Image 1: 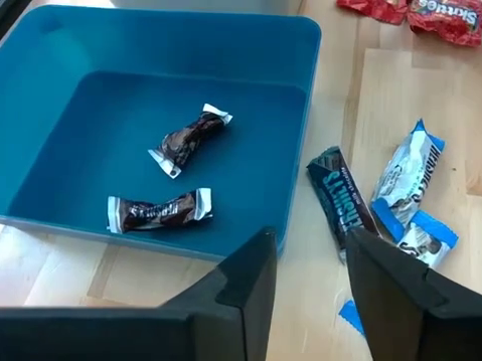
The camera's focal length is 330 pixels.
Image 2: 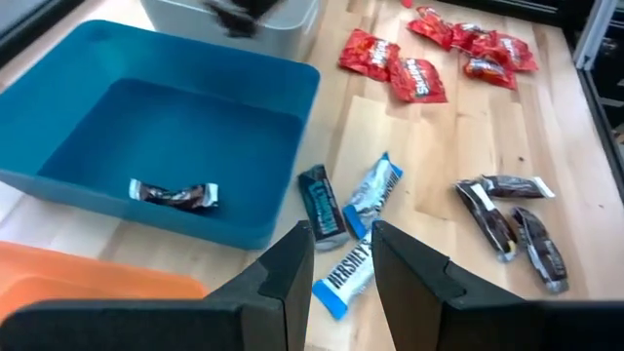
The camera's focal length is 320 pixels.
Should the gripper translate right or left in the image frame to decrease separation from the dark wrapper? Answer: Right
